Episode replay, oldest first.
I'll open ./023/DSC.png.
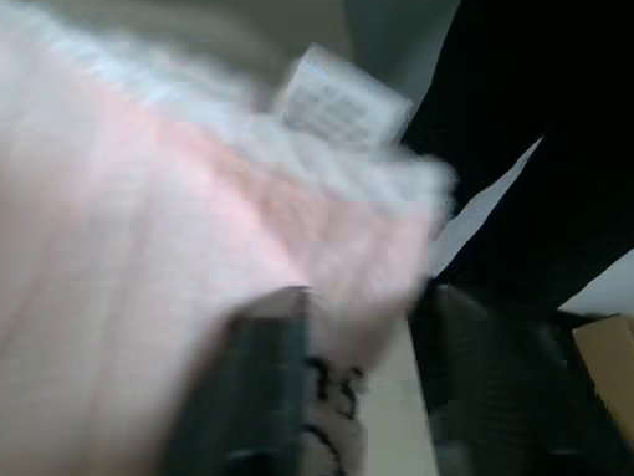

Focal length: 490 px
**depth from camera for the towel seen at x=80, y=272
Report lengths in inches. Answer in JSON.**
{"answer_in": 3.3}

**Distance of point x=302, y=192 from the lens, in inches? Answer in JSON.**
{"answer_in": 4.2}

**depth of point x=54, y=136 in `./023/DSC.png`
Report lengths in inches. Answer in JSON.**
{"answer_in": 3.8}

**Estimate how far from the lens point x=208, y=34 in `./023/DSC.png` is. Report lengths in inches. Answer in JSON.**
{"answer_in": 8.1}

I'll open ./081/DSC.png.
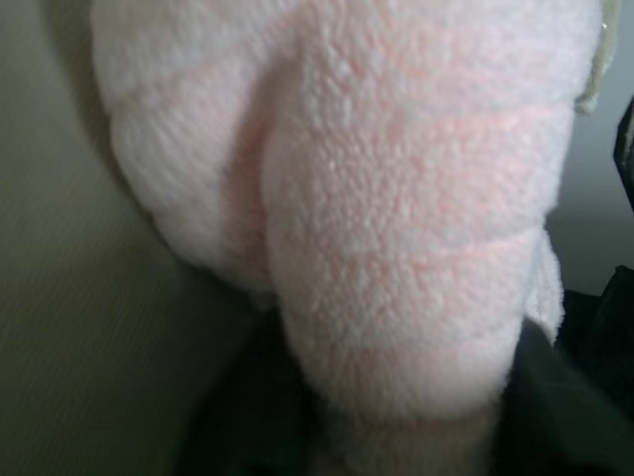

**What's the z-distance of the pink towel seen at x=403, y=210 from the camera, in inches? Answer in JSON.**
{"answer_in": 2.2}

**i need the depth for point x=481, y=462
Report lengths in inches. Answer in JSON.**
{"answer_in": 2.6}

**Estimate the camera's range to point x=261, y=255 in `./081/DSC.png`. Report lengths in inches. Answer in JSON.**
{"answer_in": 2.7}

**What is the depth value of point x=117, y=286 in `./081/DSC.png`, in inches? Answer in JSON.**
{"answer_in": 3.1}

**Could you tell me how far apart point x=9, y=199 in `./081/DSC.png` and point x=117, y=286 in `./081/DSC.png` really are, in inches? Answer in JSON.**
{"answer_in": 0.8}

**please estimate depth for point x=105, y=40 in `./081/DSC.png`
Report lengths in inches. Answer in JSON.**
{"answer_in": 2.4}

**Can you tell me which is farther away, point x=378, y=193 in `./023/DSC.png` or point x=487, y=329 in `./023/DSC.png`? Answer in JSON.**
{"answer": "point x=378, y=193 in `./023/DSC.png`"}

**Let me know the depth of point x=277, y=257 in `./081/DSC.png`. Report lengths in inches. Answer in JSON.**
{"answer_in": 2.5}

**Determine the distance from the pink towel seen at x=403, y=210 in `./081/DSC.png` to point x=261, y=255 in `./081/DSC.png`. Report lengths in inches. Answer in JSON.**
{"answer_in": 0.9}

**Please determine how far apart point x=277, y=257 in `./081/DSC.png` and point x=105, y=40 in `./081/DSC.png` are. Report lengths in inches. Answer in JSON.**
{"answer_in": 1.4}

